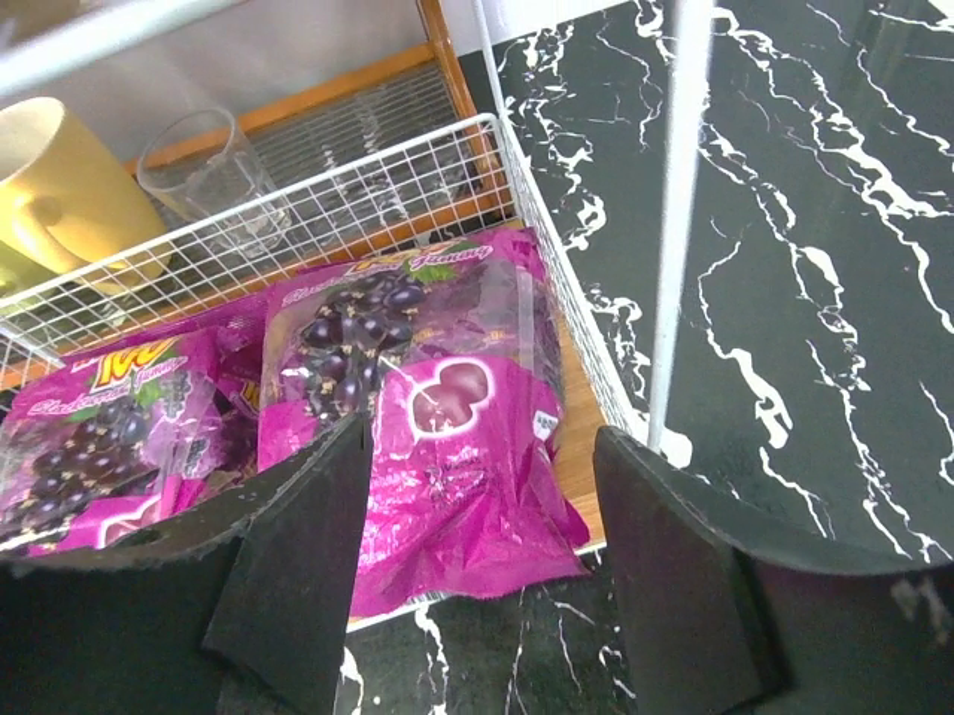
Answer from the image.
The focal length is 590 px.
| fingertip-to-purple candy bag at (433,338) lateral offset | Left: 16mm |
| the purple candy bag at (433,338) forward separation from the jaw tips along the gripper's axis | 62mm |
